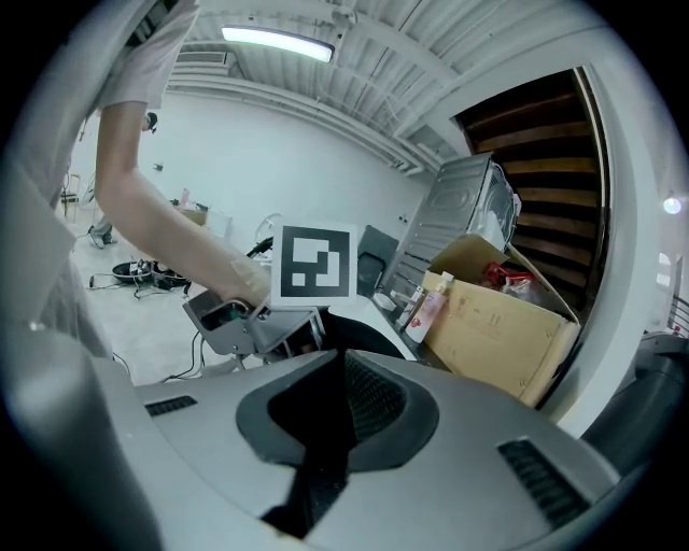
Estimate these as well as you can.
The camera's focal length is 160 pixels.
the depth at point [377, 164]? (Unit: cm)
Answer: 232.4 centimeters
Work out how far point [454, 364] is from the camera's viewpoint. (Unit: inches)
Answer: 15.7 inches
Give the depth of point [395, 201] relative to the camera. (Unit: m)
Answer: 2.550 meters
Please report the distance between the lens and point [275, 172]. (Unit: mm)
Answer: 2019 millimeters
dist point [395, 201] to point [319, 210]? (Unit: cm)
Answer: 128.8 centimeters
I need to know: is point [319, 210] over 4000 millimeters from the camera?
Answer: no
